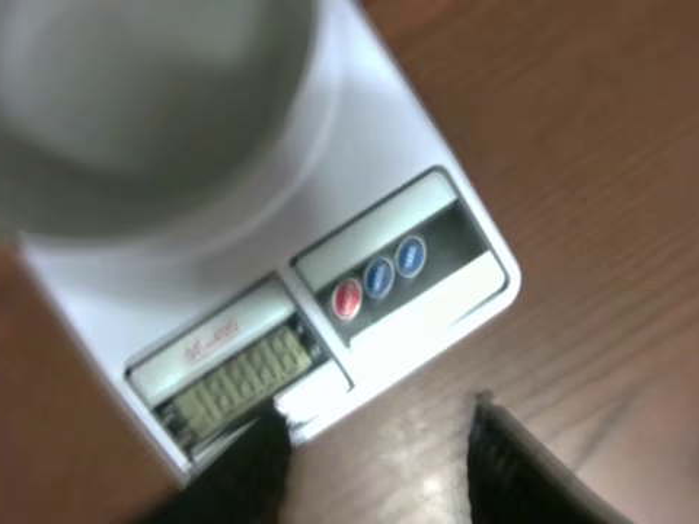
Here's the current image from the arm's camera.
fingertip-to-scale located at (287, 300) distance (inches) ... 3.5
